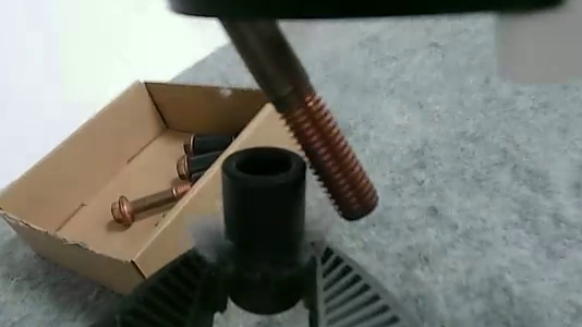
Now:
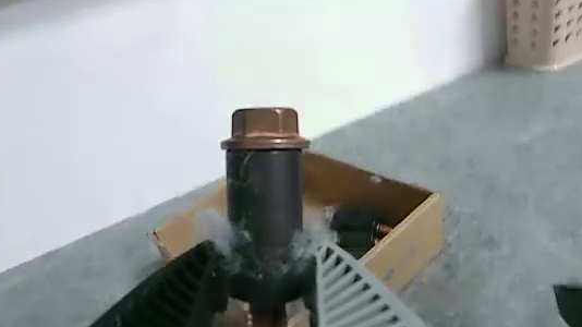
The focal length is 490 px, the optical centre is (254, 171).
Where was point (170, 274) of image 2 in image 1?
on the gripper
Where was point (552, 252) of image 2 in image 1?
[404, 126]
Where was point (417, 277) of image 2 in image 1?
hidden
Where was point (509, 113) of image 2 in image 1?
hidden
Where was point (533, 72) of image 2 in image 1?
out of view
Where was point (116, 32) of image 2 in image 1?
out of view
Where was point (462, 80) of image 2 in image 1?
out of view
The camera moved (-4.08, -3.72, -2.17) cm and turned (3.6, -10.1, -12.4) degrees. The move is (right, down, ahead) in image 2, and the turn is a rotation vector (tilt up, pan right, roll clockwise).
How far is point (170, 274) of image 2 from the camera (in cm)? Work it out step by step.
Same point in image 1: it moves with the camera, so can't triangulate
Depth ≈ 11.3 cm
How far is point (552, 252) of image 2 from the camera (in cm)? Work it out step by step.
Same point in image 1: (404, 126)
Lens distortion: small
Corrected for the turn = (404, 126) rotated by (-3.6, 10.1, 12.4) degrees = (507, 200)
Disparity in y = 200 - 252 = -52 px
Pixels from centre = 200 - 171 = 29 px
Depth = (focal length * move down - pixels from centre * move ahead) / disparity = (490 * (-3.72) - 29 * (-2.17)) / (-52) = (-1822.8 - (-62.93)) / (-52) = -1759.87 / (-52) = 33.8 cm
